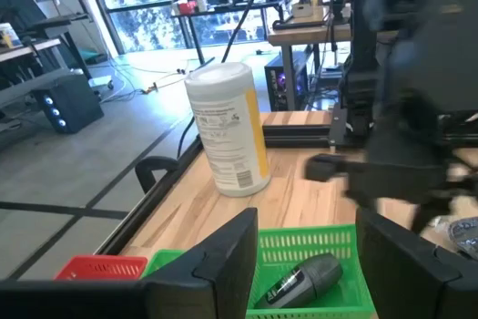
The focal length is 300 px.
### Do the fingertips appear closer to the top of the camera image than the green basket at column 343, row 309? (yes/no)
Yes

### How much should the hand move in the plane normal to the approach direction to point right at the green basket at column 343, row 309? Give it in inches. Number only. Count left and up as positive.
(-1.9, -6.9)

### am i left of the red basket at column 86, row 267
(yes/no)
No

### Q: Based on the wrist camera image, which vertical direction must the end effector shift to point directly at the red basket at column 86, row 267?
down

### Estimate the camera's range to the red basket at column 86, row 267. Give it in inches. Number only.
15.3

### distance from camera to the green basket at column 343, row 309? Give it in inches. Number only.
11.4

